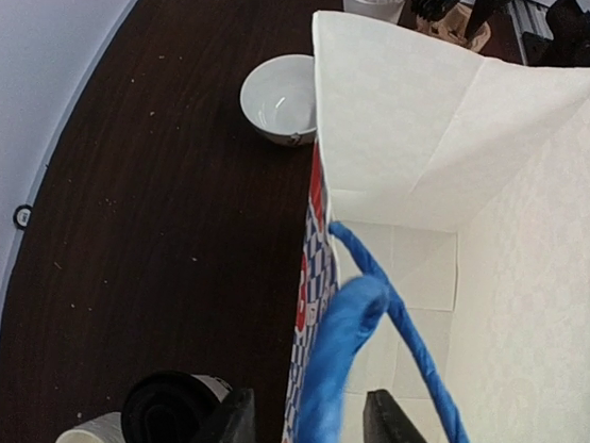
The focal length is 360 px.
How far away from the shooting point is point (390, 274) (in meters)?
0.372

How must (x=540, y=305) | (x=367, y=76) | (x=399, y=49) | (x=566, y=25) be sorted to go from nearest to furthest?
(x=399, y=49), (x=367, y=76), (x=540, y=305), (x=566, y=25)

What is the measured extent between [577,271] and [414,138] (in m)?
0.131

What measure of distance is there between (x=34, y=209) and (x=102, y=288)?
0.186 meters

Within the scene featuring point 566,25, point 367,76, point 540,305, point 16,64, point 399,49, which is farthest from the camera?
point 16,64

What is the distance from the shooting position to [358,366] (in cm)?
34.4

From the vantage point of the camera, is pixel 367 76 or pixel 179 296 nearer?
pixel 367 76

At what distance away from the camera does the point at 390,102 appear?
0.184 m

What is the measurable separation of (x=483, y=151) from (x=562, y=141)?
0.057 m

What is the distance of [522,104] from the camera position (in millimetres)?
165

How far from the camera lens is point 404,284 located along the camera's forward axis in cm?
36.6

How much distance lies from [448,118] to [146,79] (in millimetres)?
464

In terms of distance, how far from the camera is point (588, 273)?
0.147 m

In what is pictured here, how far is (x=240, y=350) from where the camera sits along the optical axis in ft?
1.174

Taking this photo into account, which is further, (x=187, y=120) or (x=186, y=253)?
(x=187, y=120)

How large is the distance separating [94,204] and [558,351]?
50.8cm

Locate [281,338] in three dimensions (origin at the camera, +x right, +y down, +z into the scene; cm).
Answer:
(-1.5, 12.1, 36.0)

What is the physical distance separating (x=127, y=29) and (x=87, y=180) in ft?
1.010

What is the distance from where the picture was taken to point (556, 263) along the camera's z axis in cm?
18.0

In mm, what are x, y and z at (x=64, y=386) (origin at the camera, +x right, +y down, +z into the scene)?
(-290, 205, 353)

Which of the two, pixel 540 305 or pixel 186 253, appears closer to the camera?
pixel 540 305

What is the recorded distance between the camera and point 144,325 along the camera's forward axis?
37.2cm

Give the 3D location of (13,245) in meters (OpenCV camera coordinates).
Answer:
(-0.430, 0.037, 0.430)
